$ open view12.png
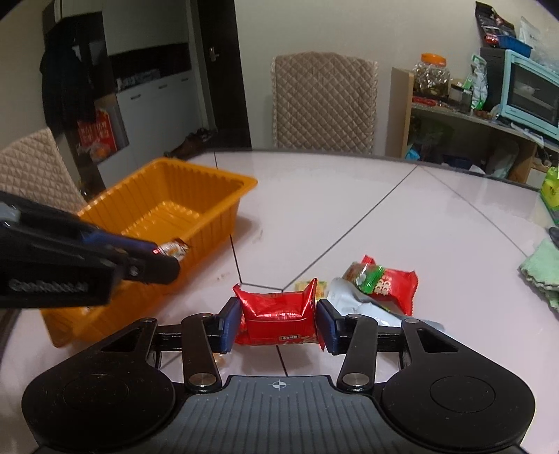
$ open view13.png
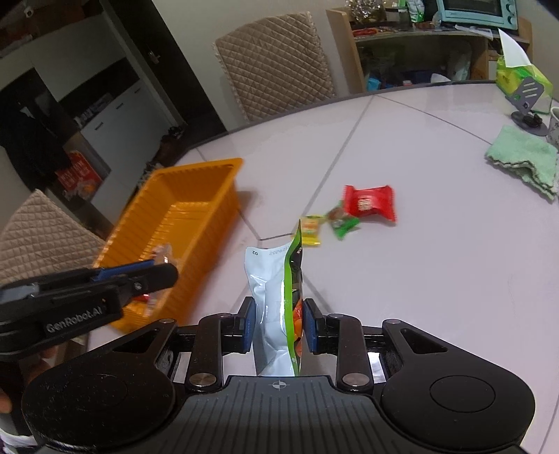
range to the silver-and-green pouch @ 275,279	14.6 cm.
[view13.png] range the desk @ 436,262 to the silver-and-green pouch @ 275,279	19.2 cm.
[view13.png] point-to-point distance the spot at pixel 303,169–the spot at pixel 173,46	292.0 cm.
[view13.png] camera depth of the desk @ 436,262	24.0 cm.
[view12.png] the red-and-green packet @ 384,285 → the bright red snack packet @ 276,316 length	13.0 cm.
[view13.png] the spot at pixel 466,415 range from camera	3.6 cm.
